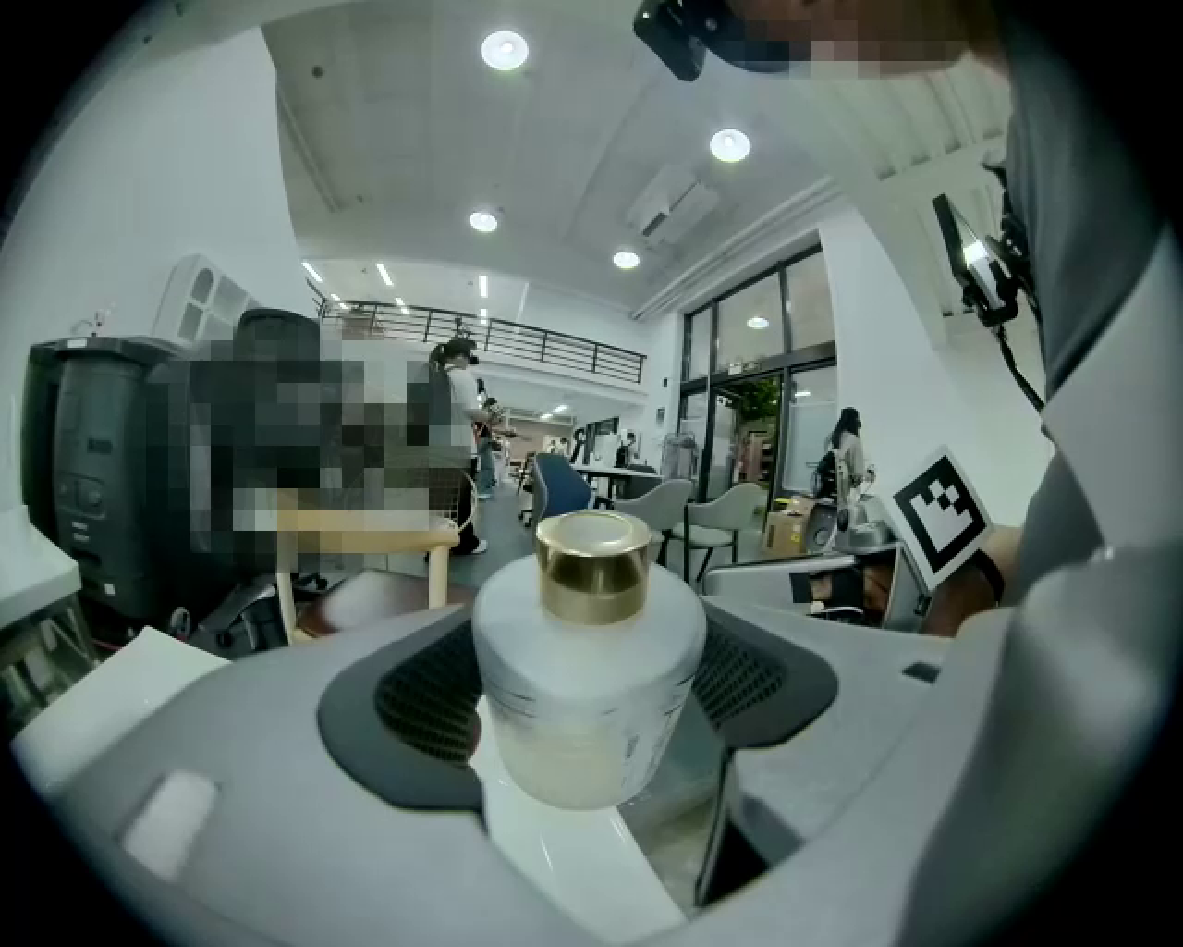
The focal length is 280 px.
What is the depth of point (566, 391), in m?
5.918
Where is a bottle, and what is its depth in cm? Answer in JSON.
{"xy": [588, 639], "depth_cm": 6.0}
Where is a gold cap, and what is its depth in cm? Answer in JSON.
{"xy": [594, 557], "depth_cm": 5.9}
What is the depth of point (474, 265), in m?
4.967
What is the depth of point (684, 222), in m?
3.825
